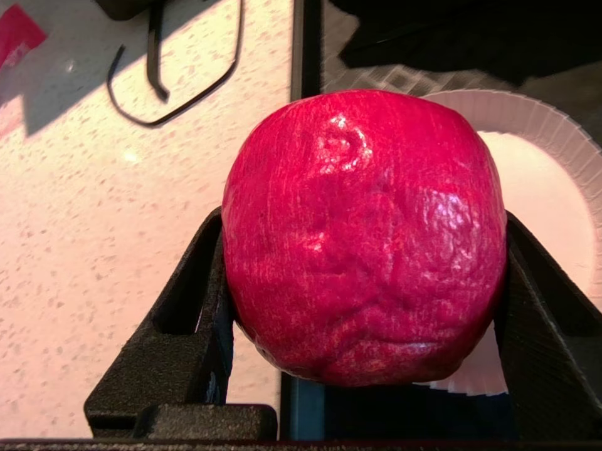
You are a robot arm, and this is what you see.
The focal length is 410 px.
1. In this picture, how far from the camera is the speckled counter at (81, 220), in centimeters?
About 23.4 cm
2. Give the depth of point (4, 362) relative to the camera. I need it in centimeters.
About 21.7 cm
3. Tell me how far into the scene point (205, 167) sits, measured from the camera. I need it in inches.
About 8.5 in
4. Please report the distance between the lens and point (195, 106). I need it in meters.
About 0.234 m
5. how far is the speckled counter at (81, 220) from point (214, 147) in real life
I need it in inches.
About 3.4 in
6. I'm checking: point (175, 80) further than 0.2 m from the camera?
Yes
